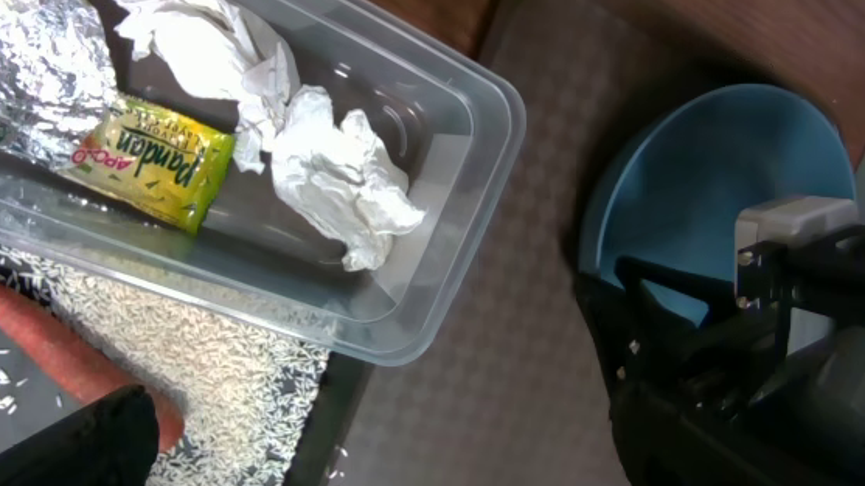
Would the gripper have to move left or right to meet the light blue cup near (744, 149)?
Right, no doubt.
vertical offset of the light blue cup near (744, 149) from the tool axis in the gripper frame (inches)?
The gripper should go 1.1 in down.
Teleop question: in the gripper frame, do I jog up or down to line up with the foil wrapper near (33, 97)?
Go up.
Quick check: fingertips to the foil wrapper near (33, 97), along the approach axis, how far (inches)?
The foil wrapper near (33, 97) is 6.8 in ahead.
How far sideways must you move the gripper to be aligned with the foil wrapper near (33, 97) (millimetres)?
Close to 166 mm to the left.
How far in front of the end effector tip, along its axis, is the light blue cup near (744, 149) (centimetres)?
Around 26.3 cm to go.
